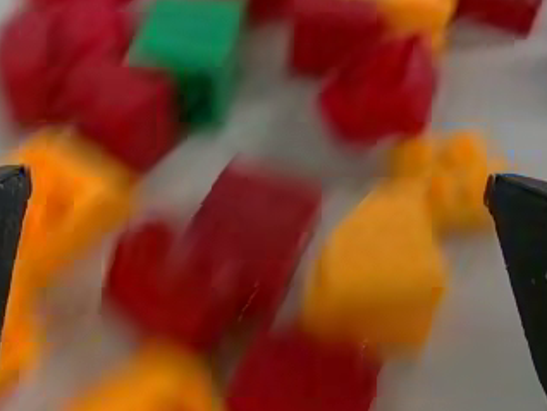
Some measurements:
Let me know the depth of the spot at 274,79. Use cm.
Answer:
23.5 centimetres
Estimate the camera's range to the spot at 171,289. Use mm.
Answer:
158 millimetres
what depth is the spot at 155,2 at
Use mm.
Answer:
222 millimetres
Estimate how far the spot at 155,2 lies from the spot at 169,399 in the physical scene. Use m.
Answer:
0.135 metres
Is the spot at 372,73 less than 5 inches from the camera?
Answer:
No
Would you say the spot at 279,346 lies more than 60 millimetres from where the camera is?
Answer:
Yes
